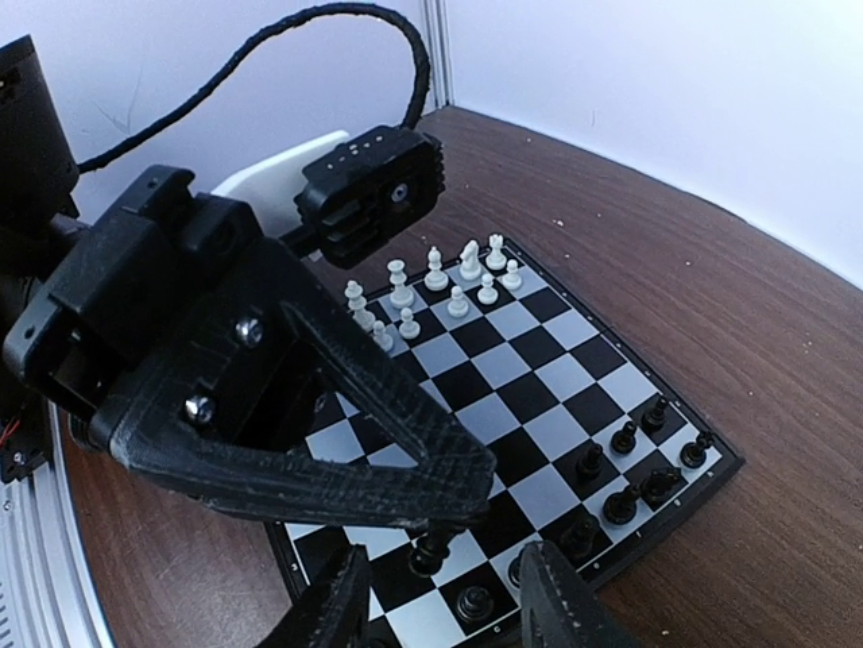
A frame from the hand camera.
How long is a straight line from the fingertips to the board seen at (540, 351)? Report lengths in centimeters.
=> 24.4 centimeters in a straight line.
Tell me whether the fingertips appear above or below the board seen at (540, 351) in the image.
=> The fingertips appear below the board seen at (540, 351) in the image.
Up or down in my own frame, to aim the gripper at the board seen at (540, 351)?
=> It's down.
